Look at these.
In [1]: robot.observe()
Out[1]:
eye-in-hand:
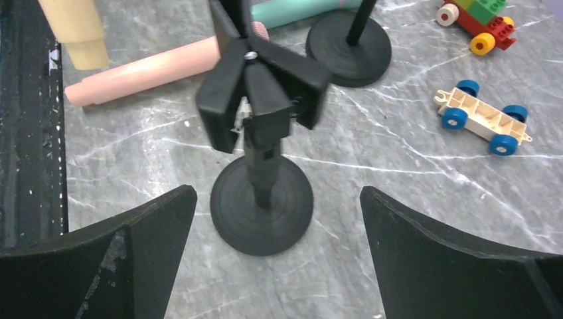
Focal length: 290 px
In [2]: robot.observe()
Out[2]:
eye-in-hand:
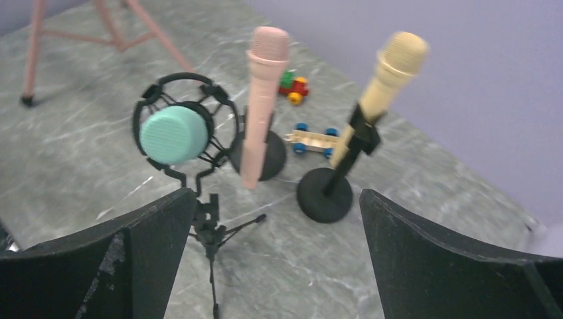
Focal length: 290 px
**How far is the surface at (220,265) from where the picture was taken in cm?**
47.9 centimetres

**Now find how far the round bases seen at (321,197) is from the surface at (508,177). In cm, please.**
39.8 centimetres

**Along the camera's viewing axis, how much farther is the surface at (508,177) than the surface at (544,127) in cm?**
10.4 centimetres

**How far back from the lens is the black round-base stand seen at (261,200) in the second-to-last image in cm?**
28.2 centimetres

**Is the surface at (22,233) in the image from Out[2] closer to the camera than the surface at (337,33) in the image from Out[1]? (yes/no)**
No

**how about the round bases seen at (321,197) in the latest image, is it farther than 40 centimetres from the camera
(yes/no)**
Yes

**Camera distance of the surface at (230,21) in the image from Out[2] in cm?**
75.3 centimetres

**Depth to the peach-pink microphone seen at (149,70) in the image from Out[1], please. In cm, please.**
32.3 centimetres

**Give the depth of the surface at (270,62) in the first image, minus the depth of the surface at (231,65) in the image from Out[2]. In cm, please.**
-57.4 centimetres

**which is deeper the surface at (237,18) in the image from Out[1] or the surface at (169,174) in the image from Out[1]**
The surface at (169,174) in the image from Out[1]

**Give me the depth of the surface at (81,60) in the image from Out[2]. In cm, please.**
63.6 centimetres

